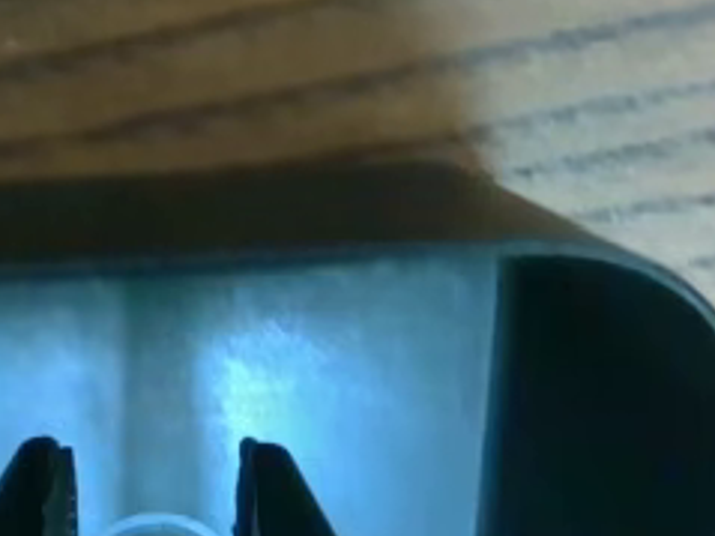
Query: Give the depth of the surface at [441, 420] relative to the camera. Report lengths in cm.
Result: Roughly 14.2 cm
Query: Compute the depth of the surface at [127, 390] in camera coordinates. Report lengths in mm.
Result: Roughly 132 mm
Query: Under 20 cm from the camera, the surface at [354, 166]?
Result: Yes
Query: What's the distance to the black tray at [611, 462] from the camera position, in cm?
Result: Roughly 12.0 cm
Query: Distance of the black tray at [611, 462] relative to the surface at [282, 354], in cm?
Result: Roughly 4.2 cm
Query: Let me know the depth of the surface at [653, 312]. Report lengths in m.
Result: Roughly 0.102 m
